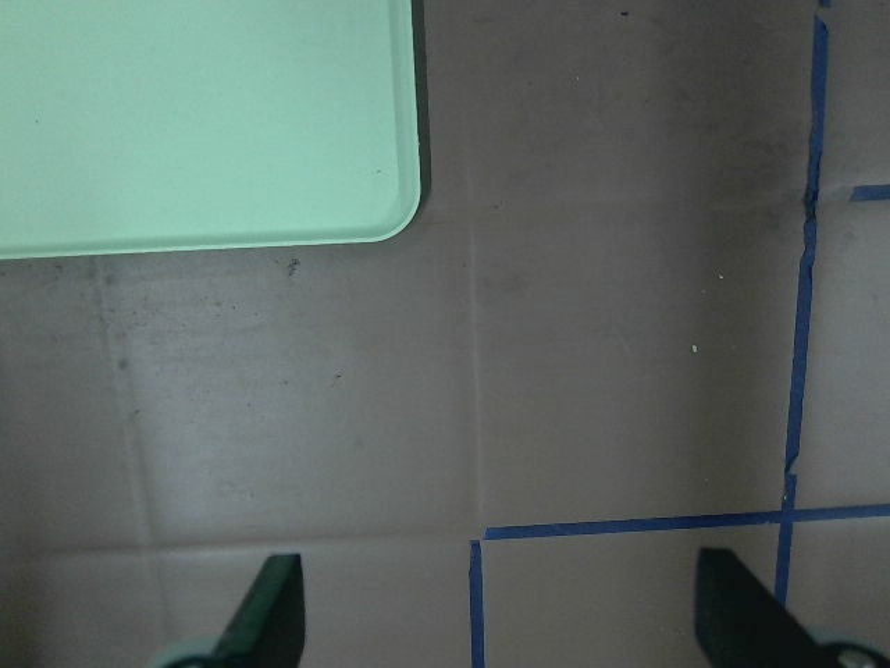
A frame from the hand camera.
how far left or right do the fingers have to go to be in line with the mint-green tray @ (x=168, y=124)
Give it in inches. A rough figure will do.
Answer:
8 in to the left
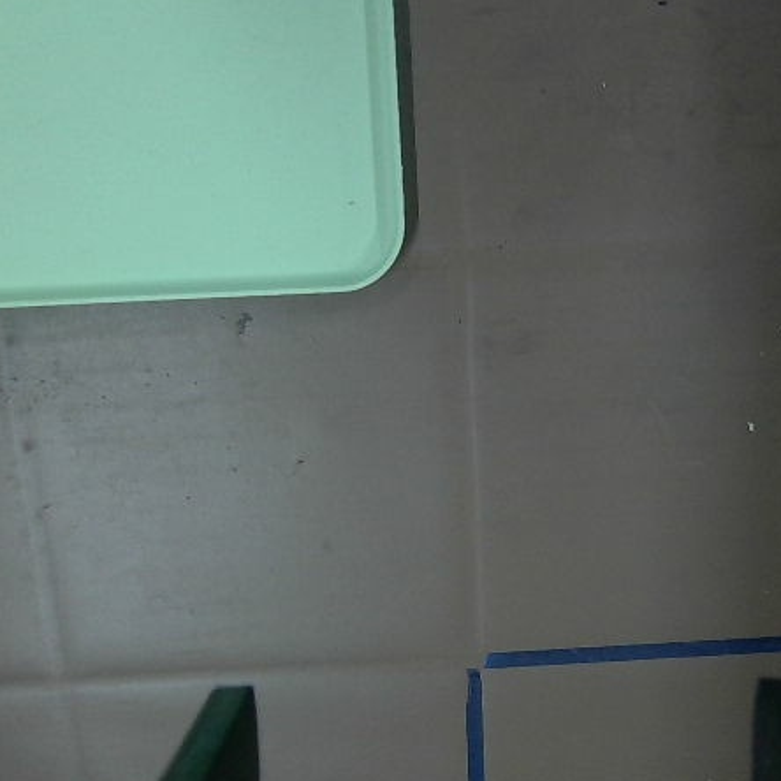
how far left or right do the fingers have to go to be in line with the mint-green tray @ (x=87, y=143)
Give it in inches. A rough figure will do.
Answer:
8 in to the left
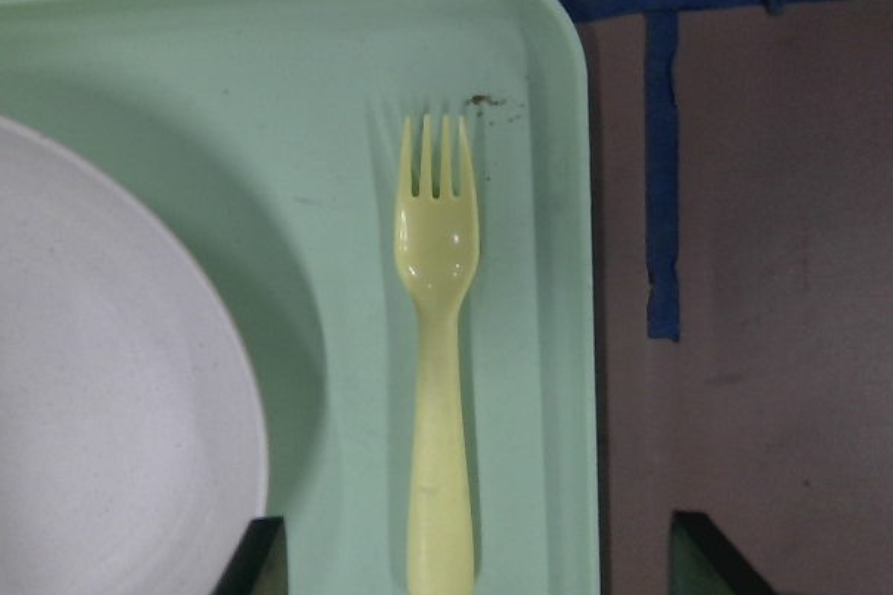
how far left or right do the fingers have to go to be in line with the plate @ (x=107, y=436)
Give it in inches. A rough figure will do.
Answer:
4 in to the left
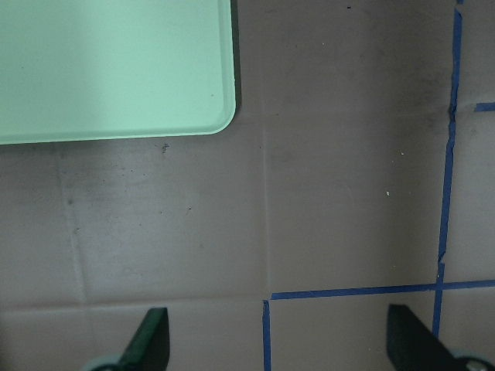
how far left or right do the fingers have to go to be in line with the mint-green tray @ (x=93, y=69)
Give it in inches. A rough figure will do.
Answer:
8 in to the left
